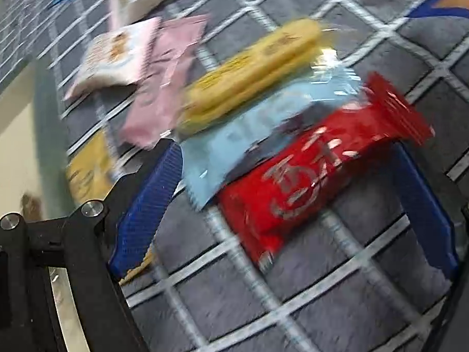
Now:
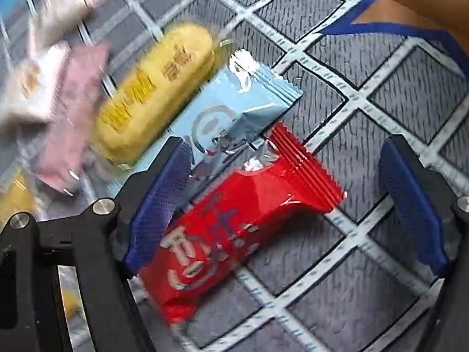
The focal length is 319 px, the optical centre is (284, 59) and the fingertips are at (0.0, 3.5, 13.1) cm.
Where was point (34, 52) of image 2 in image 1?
[118, 25]
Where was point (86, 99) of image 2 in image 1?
[181, 66]
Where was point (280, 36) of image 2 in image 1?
[372, 18]
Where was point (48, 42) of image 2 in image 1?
[134, 16]
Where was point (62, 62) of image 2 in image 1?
[152, 33]
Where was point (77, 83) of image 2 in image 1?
[172, 51]
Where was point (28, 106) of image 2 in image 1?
[115, 71]
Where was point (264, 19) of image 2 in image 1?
[357, 3]
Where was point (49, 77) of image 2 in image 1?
[138, 46]
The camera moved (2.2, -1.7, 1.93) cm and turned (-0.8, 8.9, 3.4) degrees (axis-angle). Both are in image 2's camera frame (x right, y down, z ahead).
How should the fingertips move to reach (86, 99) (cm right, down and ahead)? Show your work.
Same point in image 1: (181, 66)
Lens distortion: too large to triangulate
Depth ≈ 15.2 cm
Right of the camera ≈ -11.1 cm
Down from the camera ≈ 2.2 cm
Offset = (right, down, depth) - fingertips = (-11.1, 2.2, 15.2) - (0.0, 3.5, 13.1) = (-11.1, -1.3, 2.1) cm
Between the fingers? no
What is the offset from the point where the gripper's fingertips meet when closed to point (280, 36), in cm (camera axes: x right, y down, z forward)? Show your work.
Same point in image 1: (372, 18)
Lens distortion: too large to triangulate
Depth ≈ 15.7 cm
Right of the camera = (x - centre x) * depth / focal length = (280 - 284) * 15.7 / 319 = -0.2 cm
Down from the camera = (y - centre y) * depth / focal length = (36 - 59) * 15.7 / 319 = -1.1 cm
Offset = (right, down, depth) - fingertips = (-0.2, -1.1, 15.7) - (0.0, 3.5, 13.1) = (-0.2, -4.6, 2.6) cm
Between the fingers? no
